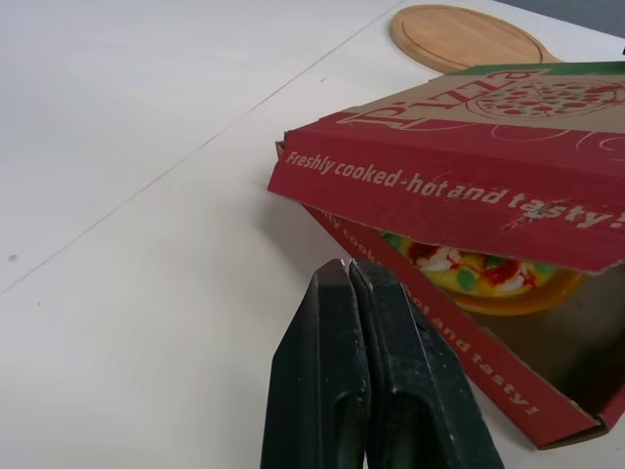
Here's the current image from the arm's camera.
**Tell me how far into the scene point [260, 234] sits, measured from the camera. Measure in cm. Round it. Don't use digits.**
twenty-five centimetres

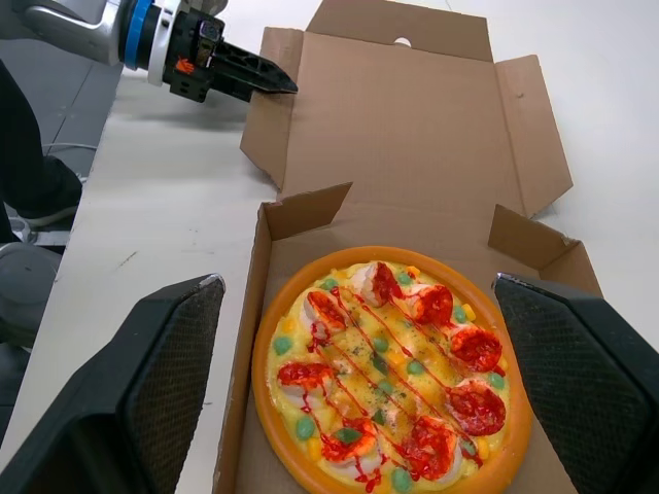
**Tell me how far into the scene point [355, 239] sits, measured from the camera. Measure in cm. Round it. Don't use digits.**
thirty-one centimetres

